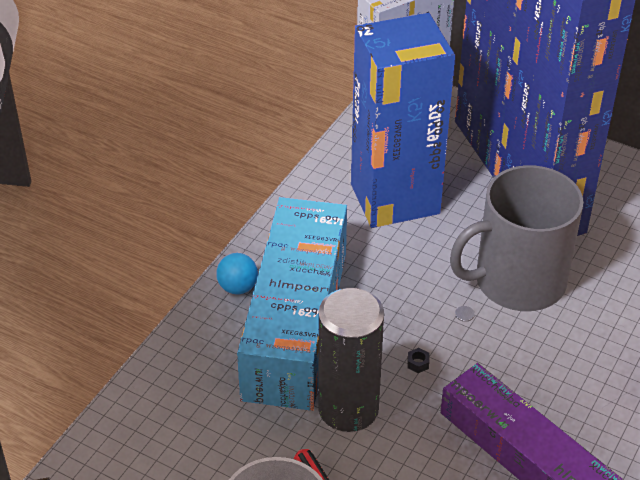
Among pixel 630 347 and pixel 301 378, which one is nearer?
pixel 301 378

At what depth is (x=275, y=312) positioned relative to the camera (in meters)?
1.15

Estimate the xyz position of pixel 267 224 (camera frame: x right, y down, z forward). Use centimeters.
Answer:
(-5.3, -1.6, 132.4)

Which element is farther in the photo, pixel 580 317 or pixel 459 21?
pixel 459 21

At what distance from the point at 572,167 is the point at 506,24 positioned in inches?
5.89

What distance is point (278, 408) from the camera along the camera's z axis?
45.69 inches

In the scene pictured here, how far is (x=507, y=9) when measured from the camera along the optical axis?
124.0 cm

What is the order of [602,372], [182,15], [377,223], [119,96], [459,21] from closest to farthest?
1. [602,372]
2. [377,223]
3. [459,21]
4. [119,96]
5. [182,15]

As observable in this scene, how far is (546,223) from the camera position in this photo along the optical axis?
1269 millimetres

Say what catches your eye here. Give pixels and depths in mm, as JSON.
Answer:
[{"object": "nut", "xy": [418, 365], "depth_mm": 1182}, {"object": "mug", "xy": [520, 252], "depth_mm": 1190}]

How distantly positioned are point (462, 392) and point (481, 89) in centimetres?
36.1

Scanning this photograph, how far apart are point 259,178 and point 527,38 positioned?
51.45 inches

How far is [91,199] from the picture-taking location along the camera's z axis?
2.44 meters

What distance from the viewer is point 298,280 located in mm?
1177

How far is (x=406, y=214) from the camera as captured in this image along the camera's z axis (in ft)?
4.33

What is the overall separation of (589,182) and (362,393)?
0.33 meters

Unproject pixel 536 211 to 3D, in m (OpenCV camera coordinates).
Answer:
(0.208, -0.027, 1.265)

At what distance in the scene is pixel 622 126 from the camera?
5.311ft
